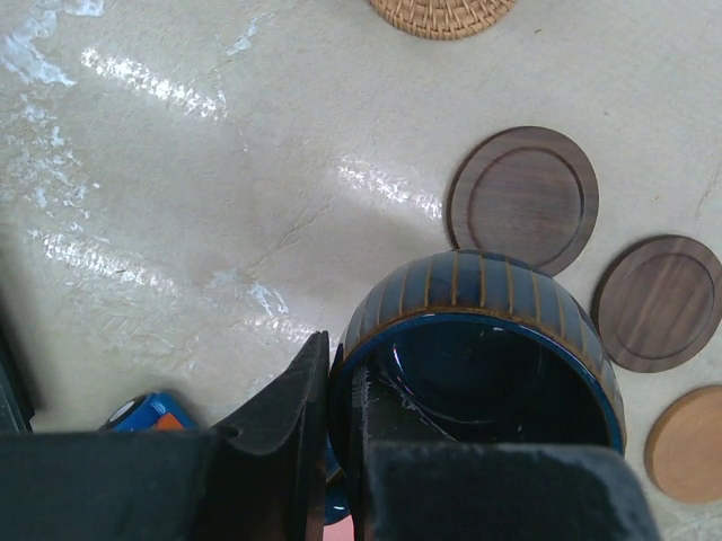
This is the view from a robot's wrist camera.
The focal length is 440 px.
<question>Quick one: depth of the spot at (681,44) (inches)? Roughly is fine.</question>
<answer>10 inches.</answer>
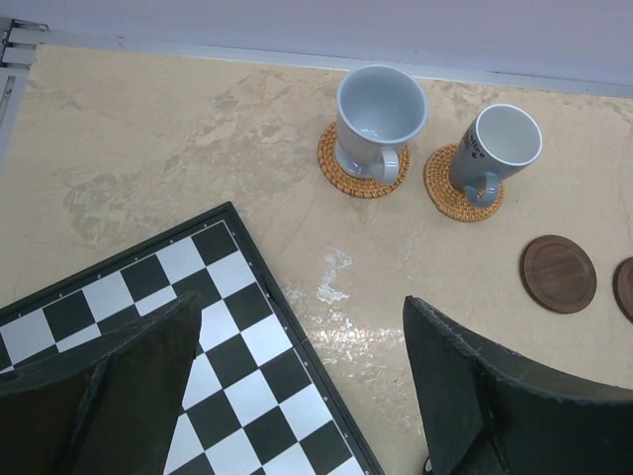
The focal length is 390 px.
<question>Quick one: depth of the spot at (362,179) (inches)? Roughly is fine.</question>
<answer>17 inches.</answer>
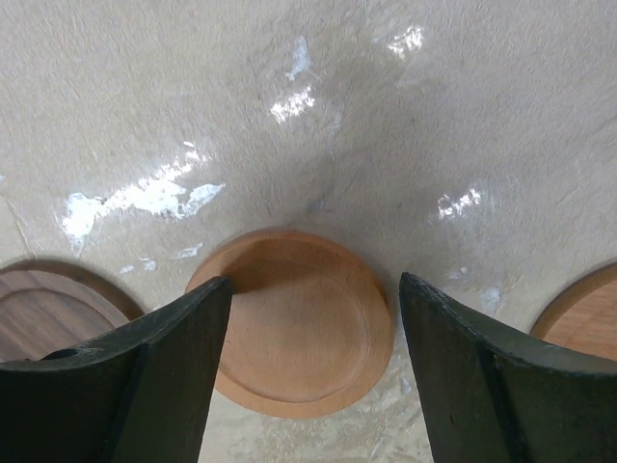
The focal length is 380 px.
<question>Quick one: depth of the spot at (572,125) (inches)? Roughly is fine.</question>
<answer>5 inches.</answer>
